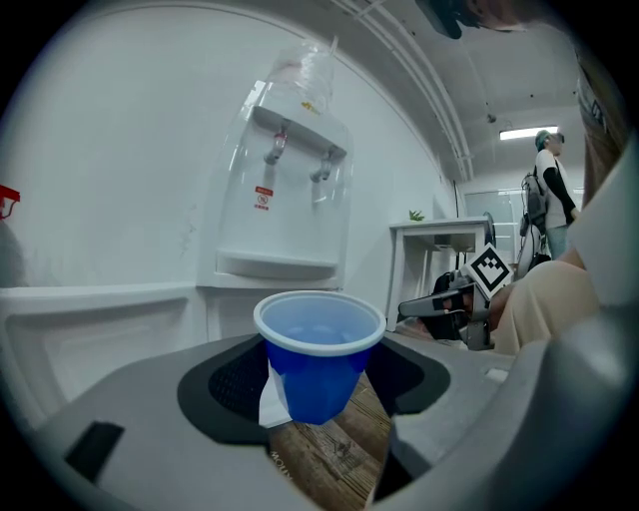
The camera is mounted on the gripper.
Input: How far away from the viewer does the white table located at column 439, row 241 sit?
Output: It's about 32.7 inches away.
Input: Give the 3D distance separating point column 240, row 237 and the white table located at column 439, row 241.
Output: My estimate is 43.1 inches.
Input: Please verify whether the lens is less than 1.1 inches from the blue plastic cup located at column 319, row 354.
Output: no
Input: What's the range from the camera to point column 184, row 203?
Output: That's 7.3 inches.
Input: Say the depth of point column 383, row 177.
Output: 38.1 inches.
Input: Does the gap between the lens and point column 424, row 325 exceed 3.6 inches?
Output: yes
